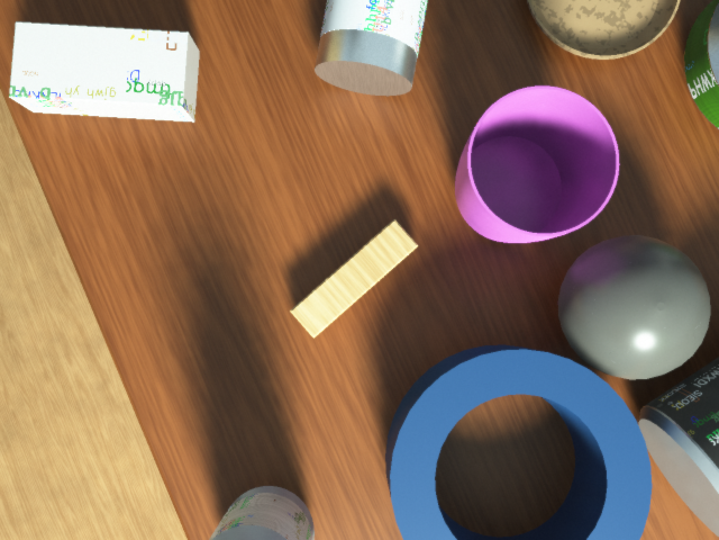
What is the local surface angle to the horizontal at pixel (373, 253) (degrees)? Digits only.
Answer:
0
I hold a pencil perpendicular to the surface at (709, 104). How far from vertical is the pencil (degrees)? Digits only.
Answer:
90
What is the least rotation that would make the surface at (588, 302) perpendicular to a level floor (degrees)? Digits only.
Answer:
37
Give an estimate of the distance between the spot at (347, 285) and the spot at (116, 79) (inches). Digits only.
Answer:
5.8
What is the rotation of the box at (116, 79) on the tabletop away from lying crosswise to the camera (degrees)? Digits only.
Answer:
3
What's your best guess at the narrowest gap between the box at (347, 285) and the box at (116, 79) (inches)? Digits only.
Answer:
4.2
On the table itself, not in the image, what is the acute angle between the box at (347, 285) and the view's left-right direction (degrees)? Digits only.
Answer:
41
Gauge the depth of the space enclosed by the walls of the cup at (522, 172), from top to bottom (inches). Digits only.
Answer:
2.7
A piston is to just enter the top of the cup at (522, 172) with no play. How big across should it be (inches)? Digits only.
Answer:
2.4
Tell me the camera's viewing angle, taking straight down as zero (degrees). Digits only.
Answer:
3
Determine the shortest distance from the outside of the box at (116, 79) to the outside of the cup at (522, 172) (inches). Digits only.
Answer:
5.3
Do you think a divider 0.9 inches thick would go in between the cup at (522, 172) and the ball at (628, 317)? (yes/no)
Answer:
No.
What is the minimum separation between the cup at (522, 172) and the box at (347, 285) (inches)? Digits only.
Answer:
1.1
